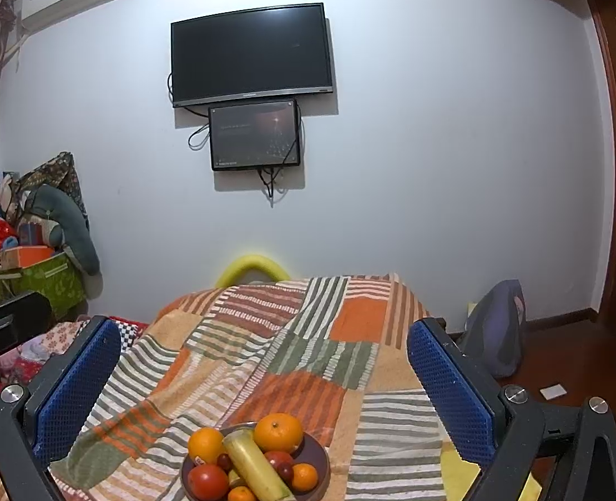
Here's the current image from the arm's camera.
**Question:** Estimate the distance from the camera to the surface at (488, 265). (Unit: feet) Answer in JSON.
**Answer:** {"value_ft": 5.2}

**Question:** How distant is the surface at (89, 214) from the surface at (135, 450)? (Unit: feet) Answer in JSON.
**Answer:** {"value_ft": 5.1}

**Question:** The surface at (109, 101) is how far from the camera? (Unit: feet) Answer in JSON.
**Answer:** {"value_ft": 4.6}

